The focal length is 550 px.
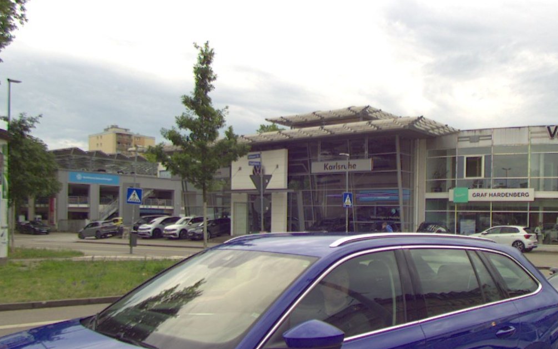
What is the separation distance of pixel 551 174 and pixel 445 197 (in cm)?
670

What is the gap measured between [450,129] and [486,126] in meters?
2.23

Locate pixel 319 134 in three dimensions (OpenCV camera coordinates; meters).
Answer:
(2.75, -2.54, 37.09)

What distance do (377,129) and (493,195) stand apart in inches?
320

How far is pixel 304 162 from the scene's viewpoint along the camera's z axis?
132 feet

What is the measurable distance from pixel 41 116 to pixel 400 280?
2358cm

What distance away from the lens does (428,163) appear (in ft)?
121

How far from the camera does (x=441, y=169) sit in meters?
37.7

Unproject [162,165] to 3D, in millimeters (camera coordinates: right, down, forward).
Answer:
(-3411, -239, 16603)

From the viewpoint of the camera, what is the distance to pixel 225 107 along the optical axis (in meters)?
17.3

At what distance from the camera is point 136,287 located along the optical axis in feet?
11.3

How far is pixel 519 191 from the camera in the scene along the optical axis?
32825 mm

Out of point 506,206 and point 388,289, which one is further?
point 506,206

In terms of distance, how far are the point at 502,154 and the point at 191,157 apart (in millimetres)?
27472

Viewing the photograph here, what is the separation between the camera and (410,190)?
122 ft

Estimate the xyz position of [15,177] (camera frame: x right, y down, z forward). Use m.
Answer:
(-10.98, 0.15, 23.65)

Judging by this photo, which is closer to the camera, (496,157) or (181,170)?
(181,170)

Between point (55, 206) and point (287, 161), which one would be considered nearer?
point (287, 161)

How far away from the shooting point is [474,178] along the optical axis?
3663cm

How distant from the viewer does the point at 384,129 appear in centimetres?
3429

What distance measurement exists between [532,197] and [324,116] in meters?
19.7

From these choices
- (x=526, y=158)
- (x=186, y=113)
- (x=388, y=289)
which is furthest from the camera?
(x=526, y=158)

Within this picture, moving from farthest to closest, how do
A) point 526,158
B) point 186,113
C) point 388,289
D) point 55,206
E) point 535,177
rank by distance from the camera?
point 55,206, point 526,158, point 535,177, point 186,113, point 388,289
